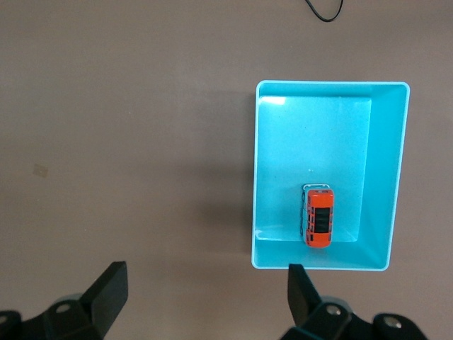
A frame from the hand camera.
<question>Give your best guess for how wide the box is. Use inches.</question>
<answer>9.9 inches</answer>
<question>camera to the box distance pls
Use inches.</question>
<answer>21.2 inches</answer>
